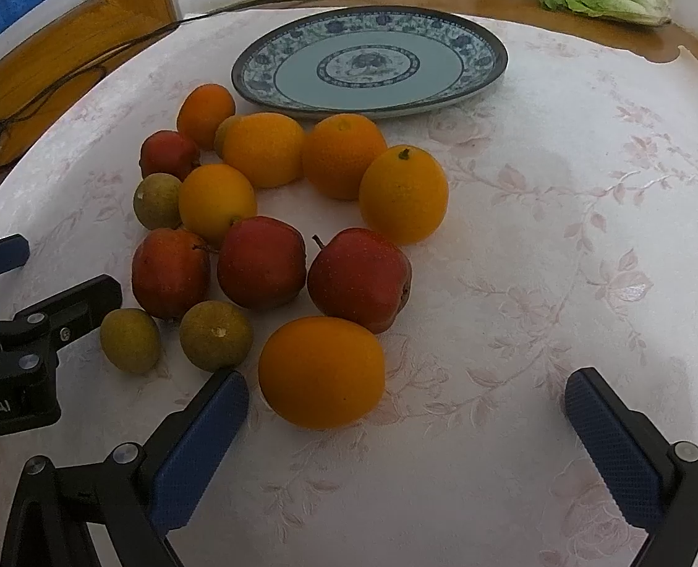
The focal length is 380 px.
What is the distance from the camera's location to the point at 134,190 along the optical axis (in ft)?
0.604

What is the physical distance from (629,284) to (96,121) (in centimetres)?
37.5

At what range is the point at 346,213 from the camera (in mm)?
153

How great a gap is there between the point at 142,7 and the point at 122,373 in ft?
1.640

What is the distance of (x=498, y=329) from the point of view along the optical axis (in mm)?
120

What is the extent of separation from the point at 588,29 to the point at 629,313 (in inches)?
13.84

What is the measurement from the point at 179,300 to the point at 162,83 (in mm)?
243

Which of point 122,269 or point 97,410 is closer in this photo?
point 97,410

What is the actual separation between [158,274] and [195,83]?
0.669 feet

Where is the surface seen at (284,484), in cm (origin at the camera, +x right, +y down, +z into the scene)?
(-2.1, 6.0, 10.3)

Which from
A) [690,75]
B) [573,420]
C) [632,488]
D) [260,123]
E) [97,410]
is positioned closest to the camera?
[632,488]

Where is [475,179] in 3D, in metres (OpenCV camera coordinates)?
(0.055, -0.046, 0.157)

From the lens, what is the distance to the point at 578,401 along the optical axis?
91 millimetres

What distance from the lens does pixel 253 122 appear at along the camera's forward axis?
0.151 meters

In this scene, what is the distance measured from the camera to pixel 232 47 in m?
0.283

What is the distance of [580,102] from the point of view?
183mm

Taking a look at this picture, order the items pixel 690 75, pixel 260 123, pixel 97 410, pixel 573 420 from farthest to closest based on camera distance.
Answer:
1. pixel 690 75
2. pixel 260 123
3. pixel 97 410
4. pixel 573 420

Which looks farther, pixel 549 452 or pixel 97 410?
pixel 97 410

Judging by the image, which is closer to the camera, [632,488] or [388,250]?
[632,488]

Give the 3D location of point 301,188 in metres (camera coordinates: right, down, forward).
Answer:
(-0.021, -0.041, 0.163)

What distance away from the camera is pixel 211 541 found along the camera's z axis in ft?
0.309

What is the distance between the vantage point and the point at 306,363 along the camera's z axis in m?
0.095

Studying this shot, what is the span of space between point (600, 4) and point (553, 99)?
0.282 m
